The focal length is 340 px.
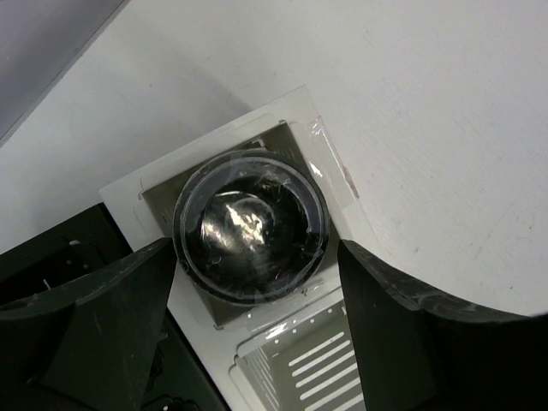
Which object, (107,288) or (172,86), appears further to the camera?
(172,86)

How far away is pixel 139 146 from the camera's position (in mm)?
273

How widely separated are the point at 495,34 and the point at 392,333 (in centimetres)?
33.0

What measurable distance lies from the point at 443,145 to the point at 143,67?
10.54 inches

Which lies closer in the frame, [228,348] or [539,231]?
[228,348]

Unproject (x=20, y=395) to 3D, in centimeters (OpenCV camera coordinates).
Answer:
(-4.7, 3.6, 6.4)

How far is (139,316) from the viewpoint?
11.1cm

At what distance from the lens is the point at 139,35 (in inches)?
10.34

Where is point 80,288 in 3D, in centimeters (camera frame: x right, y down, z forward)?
(-5.0, 2.1, 8.9)

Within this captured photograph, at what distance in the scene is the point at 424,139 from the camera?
302mm

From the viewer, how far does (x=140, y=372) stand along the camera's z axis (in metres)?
0.113

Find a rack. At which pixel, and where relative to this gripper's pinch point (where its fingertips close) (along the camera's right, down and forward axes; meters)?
(282, 365), offset (0.014, 0.073, 0.044)

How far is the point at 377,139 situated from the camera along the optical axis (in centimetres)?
29.6

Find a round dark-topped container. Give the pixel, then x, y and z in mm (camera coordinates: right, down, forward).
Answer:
(250, 224), at (-7, 6, 132)

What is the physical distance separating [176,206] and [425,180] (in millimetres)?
254

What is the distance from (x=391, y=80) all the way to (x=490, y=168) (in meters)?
0.127

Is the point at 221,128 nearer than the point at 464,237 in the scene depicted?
Yes

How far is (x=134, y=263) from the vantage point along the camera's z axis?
111 mm

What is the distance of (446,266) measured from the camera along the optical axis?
32.1cm
